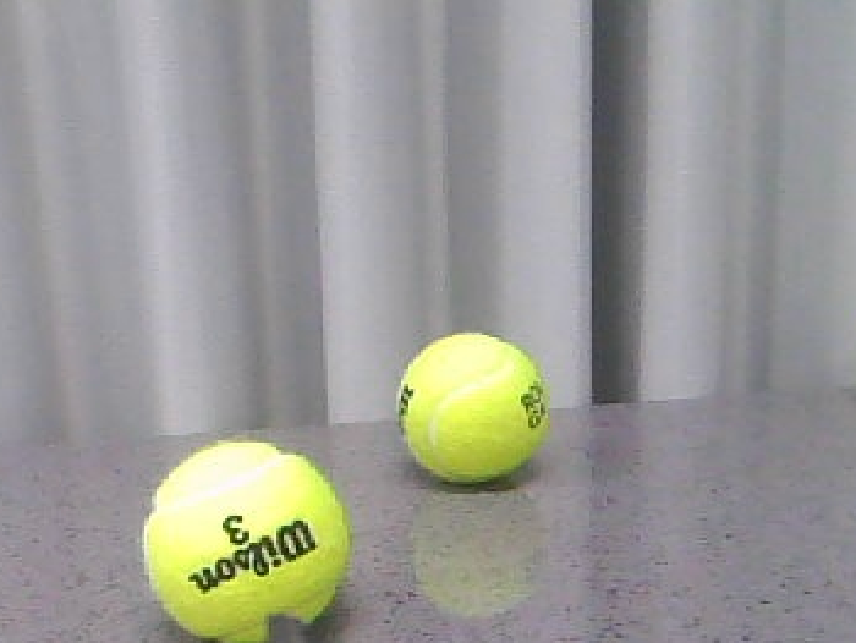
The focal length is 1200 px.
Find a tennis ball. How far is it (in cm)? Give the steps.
Location: (248, 524)
Edge pixels: (153, 583), (336, 496)
Apparent span = √((336 - 153)² + (583 - 496)²) = 203 px
Actual span ≈ 6.6 cm
Distance = focal length · actual span / apparent span = 1200 · 6.6 / 203 = 39.0 cm
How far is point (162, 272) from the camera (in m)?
0.652
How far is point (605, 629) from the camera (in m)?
0.395
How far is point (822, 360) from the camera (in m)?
0.686
